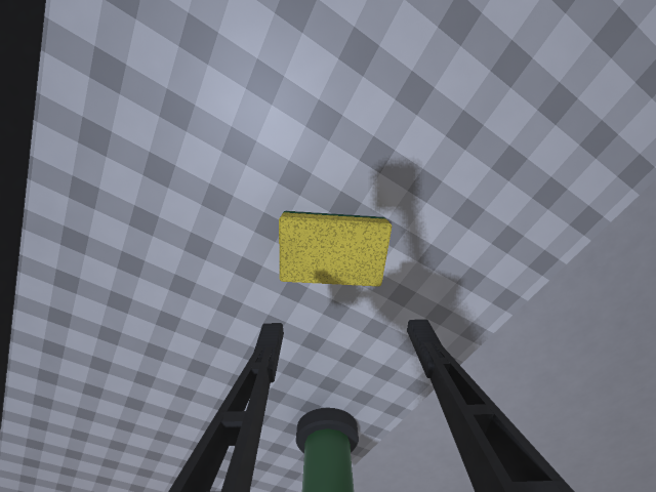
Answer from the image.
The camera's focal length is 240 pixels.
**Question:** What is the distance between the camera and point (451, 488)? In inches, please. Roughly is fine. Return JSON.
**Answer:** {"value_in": 62}

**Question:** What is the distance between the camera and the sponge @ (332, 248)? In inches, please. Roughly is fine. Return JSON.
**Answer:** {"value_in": 9}

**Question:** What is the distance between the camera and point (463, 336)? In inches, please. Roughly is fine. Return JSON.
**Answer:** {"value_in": 12}

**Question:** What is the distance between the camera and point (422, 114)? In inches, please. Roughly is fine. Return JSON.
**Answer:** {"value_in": 8}

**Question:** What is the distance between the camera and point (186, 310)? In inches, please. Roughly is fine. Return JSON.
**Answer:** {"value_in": 11}

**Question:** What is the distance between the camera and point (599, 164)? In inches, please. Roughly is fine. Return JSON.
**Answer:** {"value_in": 9}

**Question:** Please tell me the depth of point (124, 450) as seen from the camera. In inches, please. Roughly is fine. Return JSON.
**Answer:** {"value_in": 15}

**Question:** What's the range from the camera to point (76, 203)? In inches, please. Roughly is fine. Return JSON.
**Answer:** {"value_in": 9}

